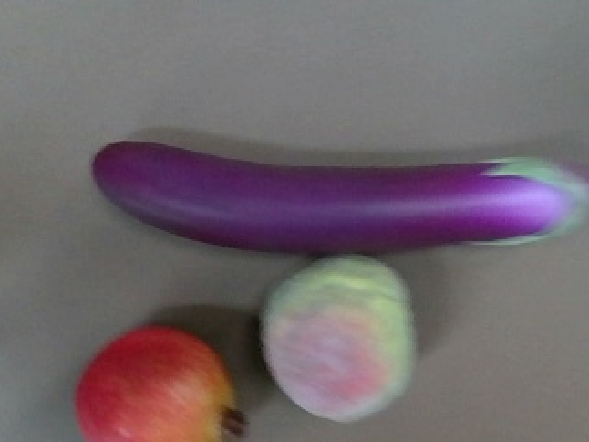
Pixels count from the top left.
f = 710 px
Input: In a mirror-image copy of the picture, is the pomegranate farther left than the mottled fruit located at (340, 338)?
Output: No
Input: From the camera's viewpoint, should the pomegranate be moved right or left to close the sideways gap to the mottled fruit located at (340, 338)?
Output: Right
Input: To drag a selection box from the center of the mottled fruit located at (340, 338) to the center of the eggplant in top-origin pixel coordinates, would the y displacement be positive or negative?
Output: Negative
